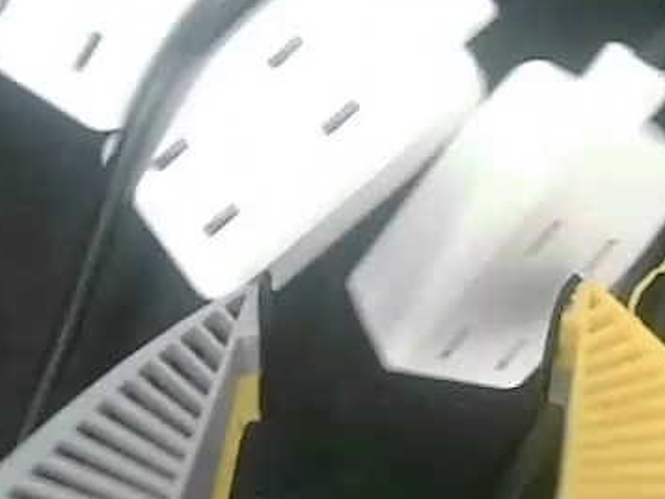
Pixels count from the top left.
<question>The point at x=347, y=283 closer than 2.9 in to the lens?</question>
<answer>no</answer>
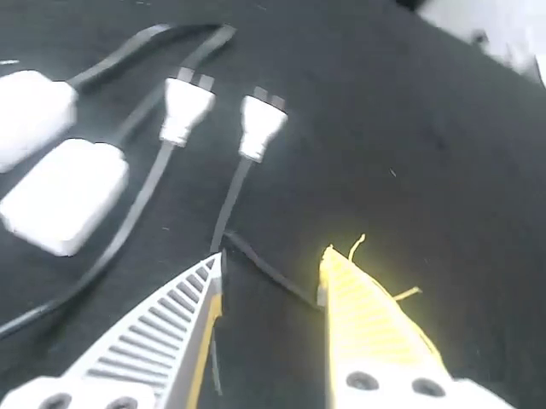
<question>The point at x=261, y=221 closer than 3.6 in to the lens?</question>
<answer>no</answer>
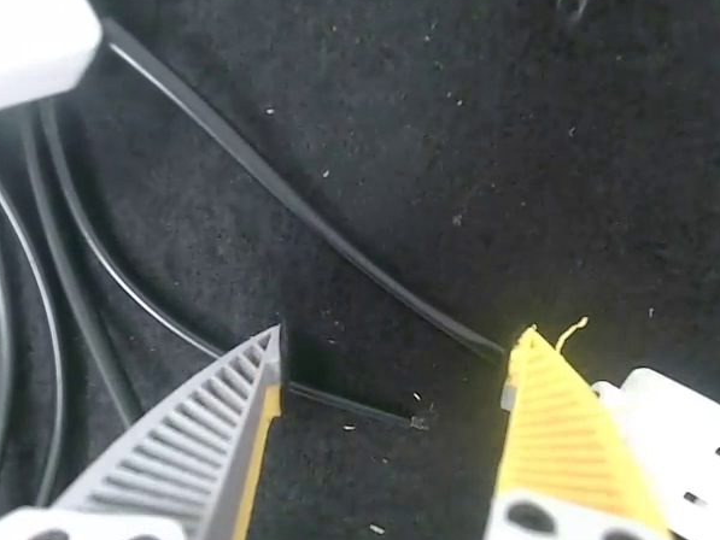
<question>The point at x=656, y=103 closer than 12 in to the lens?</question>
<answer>yes</answer>
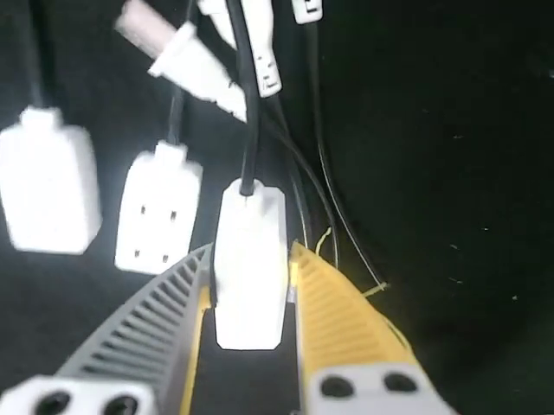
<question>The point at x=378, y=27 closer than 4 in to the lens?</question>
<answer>no</answer>
